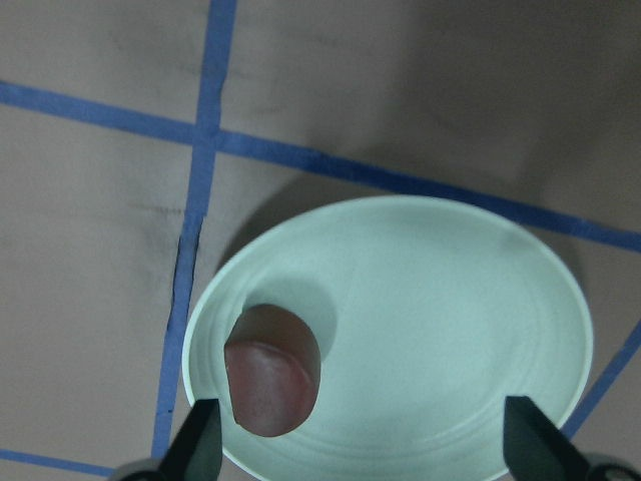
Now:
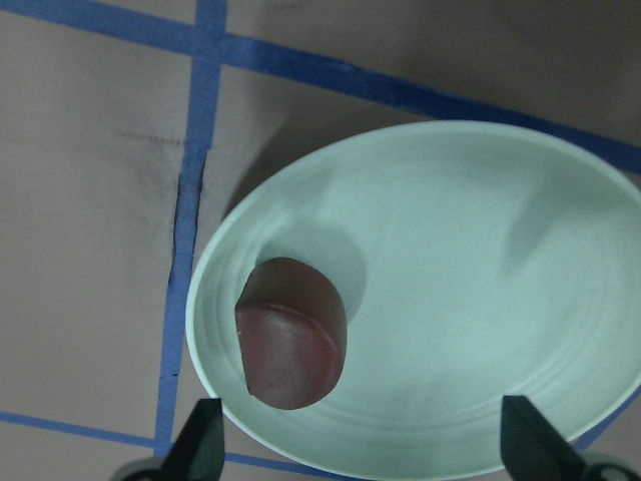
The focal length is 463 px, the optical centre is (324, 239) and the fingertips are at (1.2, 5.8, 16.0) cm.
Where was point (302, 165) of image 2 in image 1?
[280, 230]
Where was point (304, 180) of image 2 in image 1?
[284, 240]
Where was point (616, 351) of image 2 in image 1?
[553, 380]
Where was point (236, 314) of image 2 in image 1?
[225, 352]
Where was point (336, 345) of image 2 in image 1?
[310, 377]
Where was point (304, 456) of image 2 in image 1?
out of view
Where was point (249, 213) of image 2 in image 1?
[238, 268]
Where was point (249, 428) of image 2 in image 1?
[236, 458]
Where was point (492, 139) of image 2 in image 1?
[428, 208]
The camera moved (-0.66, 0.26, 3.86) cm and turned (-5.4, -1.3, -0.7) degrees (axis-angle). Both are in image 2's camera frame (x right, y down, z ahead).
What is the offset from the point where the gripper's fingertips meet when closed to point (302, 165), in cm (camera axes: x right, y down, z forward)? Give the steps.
Same point in image 1: (280, 230)
Lens distortion: small
With the camera's turn undone = (280, 230) rotated by (5.4, 1.3, 0.7) degrees = (291, 186)
Shift in y = 186 - 165 = 21 px
Pixels from centre = 186 - 239 = -53 px
Depth = (focal length × move down - pixels from centre × move ahead) / shift = (463 × 0.26 - (-53) × 3.86) / 21 = (120.38 - (-204.58)) / 21 = 324.96 / 21 = 15.5 cm
Right of the camera = (x - centre x) × depth / focal length = (302 - 324) × 15.5 / 463 = -0.7 cm
Down from the camera = (y - centre y) × depth / focal length = (165 - 239) × 15.5 / 463 = -2.5 cm
Offset = (right, down, depth) - fingertips = (-0.7, -2.5, 15.5) - (1.2, 5.8, 16.0) = (-1.9, -8.3, -0.5) cm
If I closed now, would that point be between the fingertips? no
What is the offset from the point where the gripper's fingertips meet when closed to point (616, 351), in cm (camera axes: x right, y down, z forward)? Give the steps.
Same point in image 1: (553, 380)
Lens distortion: small
With the camera's turn undone = (553, 380) rotated by (5.4, 1.3, 0.7) degrees = (559, 338)
Shift in x = 559 - 616 = -57 px
Pixels from centre = 559 - 324 = 235 px
Depth = (focal length × move right - pixels from centre × move ahead) / shift = (463 × (-0.66) - 235 × 3.86) / (-57) = (-305.58 - 907.1) / (-57) = -1212.68 / (-57) = 21.3 cm
Right of the camera = (x - centre x) × depth / focal length = (616 - 324) × 21.3 / 463 = 13.4 cm
Down from the camera = (y - centre y) × depth / focal length = (351 - 239) × 21.3 / 463 = 5.2 cm
Offset = (right, down, depth) - fingertips = (13.4, 5.2, 21.3) - (1.2, 5.8, 16.0) = (12.2, -0.6, 5.3) cm
If I closed now, would that point be between the fingertips? no
